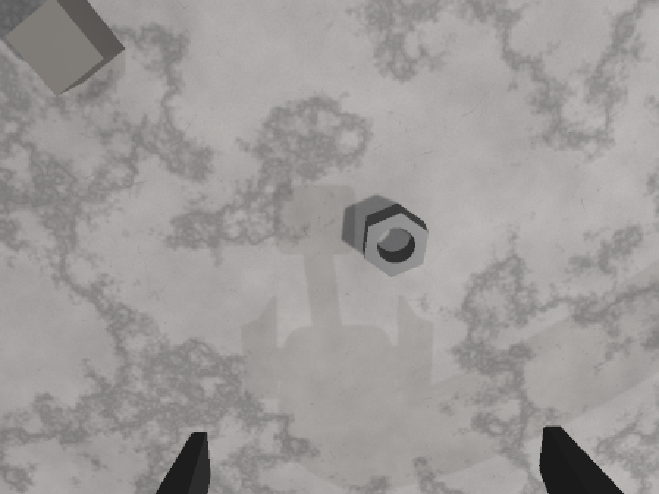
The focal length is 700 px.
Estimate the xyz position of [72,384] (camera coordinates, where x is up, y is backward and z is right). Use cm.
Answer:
(-8.3, -42.1, -15.5)

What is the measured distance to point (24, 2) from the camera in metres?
0.341

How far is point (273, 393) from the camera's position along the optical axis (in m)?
0.427

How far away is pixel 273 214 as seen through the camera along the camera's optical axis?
383 mm

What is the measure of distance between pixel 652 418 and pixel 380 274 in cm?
20.2

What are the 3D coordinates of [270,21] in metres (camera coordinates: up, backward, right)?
(0.111, -0.346, -0.029)

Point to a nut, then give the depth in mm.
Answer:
(401,255), 385 mm

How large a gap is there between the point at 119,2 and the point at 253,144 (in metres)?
0.093

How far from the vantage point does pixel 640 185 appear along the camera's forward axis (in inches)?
15.01

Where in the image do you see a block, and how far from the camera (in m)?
[65,41], 0.310 m

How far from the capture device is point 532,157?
374mm

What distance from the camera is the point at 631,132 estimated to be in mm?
370

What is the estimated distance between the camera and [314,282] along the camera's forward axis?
1.309ft

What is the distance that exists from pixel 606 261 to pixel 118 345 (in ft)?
0.941

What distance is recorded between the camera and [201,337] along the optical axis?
1.349 ft
